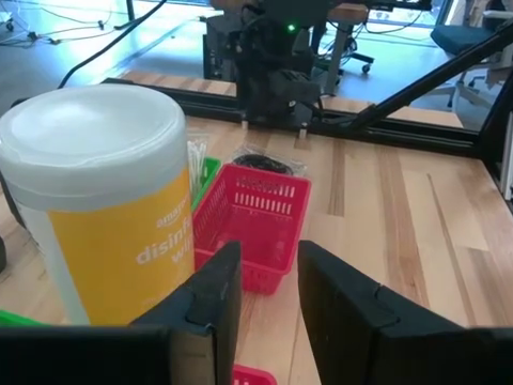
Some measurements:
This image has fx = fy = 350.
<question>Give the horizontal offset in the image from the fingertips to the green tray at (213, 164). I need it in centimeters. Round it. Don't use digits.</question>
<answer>Left: five centimetres.</answer>
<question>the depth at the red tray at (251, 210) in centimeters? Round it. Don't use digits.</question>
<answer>Forty-seven centimetres.</answer>
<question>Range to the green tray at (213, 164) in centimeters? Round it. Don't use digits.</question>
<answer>Forty-five centimetres.</answer>
